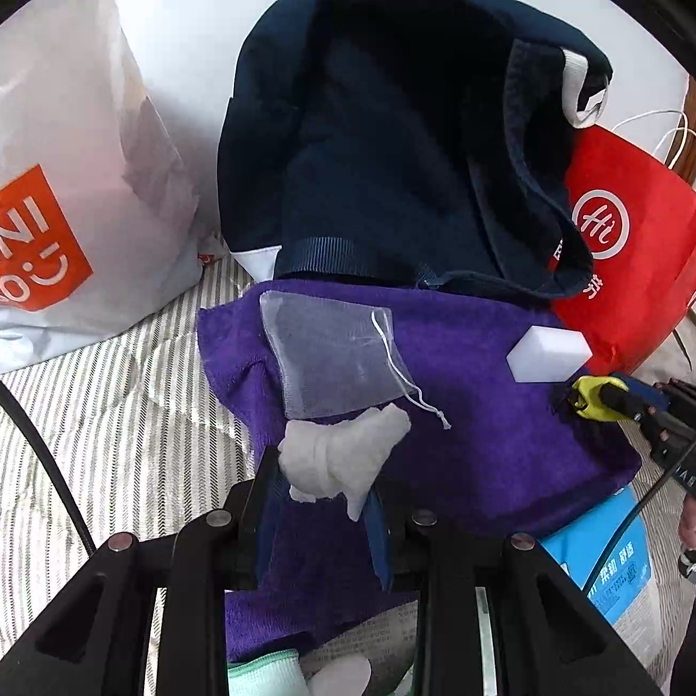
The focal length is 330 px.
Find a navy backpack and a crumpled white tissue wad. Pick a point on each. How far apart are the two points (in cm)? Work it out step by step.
Navy backpack: at (406, 145), depth ~ 23.7 cm
Crumpled white tissue wad: at (341, 461), depth ~ 9.9 cm
Gap in the image plane ~ 24.1 cm
Depth gap = 23.7 - 9.9 = 13.8 cm
Straight-line distance = sqrt(gap in the image plane**2 + depth gap**2) = sqrt(24.1**2 + 13.8**2) = 27.8 cm
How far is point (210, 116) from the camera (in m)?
0.235
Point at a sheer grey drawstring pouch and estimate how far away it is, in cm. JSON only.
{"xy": [331, 359], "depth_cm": 22.3}
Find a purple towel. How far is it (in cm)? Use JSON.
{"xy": [486, 429], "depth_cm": 23.0}
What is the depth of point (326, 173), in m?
0.246
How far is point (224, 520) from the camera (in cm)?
7.7
